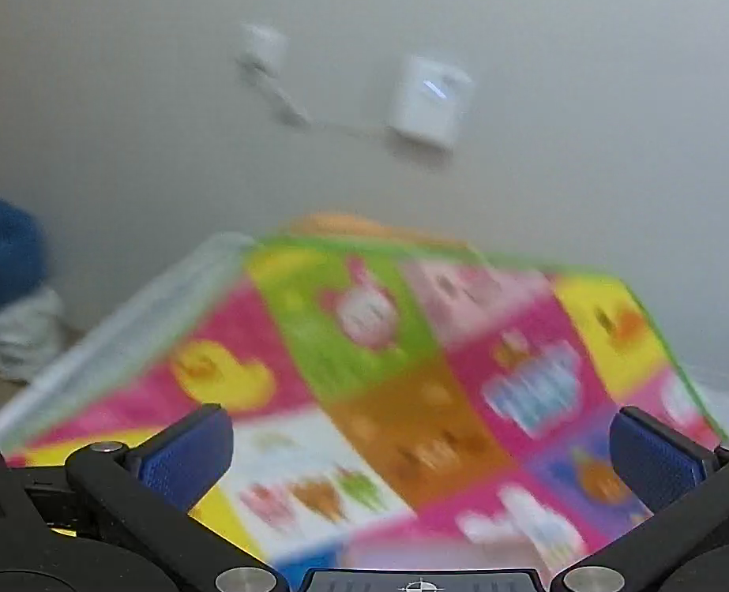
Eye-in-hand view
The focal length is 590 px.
The z-distance from the camera to the colourful cartoon-patterned play mat seen at (418, 379) is eighty-two centimetres.
Point (120, 319) appears at a camera distance of eighty-nine centimetres.
The range offset of point (659, 396) beyond point (168, 407) is fifteen centimetres.
The range from the camera to point (626, 31) is one hundred seven centimetres.
